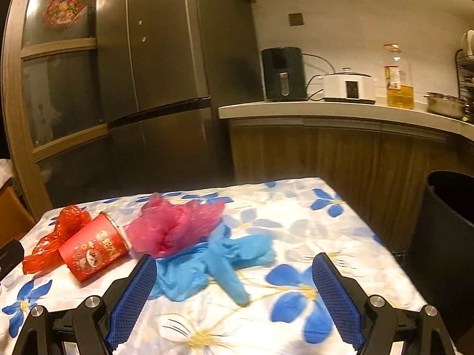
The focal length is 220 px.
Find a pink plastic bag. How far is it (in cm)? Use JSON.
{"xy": [163, 228], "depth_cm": 21.3}
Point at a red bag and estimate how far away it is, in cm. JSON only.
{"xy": [72, 218], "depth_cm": 23.1}
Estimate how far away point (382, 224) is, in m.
0.736
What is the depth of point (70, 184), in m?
0.978
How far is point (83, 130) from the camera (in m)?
0.985
